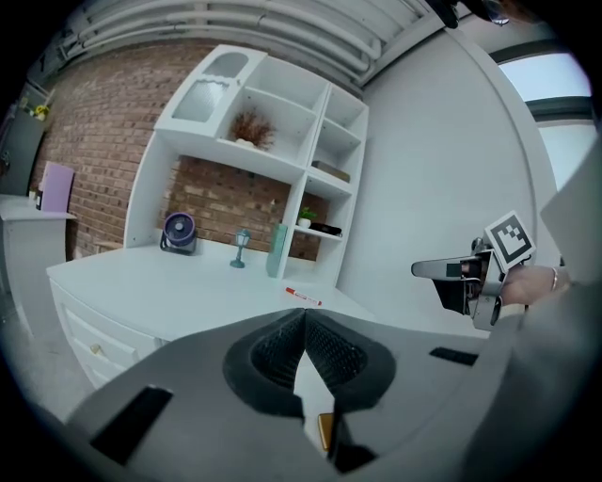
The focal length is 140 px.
- What's the camera's distance to the spot at pixel 303,251 (centimeters)? A rough figure will do. Number only.
= 97
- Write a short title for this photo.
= Gripper Facing a White Desk and Shelves
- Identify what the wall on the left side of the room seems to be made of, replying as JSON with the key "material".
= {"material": "brick"}
- What distance is the marker @ 303,297 from the camera at (centimeters)? A rough figure will do. Number only.
= 49
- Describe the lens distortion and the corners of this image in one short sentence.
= The view has strong fisheye distortion, with dark, rounded corners.
